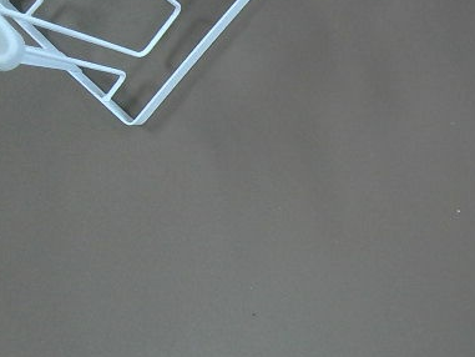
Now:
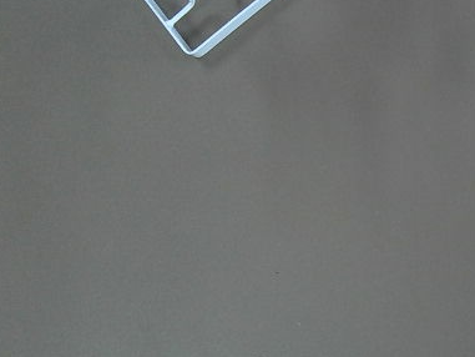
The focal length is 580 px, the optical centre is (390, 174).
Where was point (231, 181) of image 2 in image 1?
[194, 236]
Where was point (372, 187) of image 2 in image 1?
[328, 219]
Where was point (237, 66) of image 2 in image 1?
[179, 127]
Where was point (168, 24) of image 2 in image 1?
[105, 99]
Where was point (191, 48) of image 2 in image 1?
[132, 117]
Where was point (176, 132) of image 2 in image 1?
[134, 199]
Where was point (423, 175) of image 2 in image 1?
[374, 199]
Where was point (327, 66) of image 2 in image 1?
[264, 112]
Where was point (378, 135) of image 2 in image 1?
[324, 169]
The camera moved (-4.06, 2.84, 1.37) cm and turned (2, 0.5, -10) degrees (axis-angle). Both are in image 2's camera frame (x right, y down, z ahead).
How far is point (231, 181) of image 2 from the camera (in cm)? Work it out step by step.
In image 1: (194, 236)
Lens distortion: small
Corrected for the turn = (194, 236) rotated by (-2, -0.5, 10) degrees = (178, 221)
Shift in x = 178 - 231 = -53 px
Pixels from centre = 178 - 390 = -212 px
Depth = (focal length * move right - pixels from centre * move ahead) / shift = (580 * (-4.06) - (-212) * 1.37) / (-53) = (-2354.8 - (-290.44)) / (-53) = -2064.36 / (-53) = 39.0 cm
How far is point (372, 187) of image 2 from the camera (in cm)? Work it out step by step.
In image 1: (328, 219)
Lens distortion: small
Corrected for the turn = (328, 219) rotated by (-2, -0.5, 10) degrees = (314, 227)
Shift in x = 314 - 372 = -58 px
Pixels from centre = 314 - 390 = -76 px
Depth = (focal length * move right - pixels from centre * move ahead) / shift = (580 * (-4.06) - (-76) * 1.37) / (-58) = (-2354.8 - (-104.12)) / (-58) = -2250.68 / (-58) = 38.8 cm
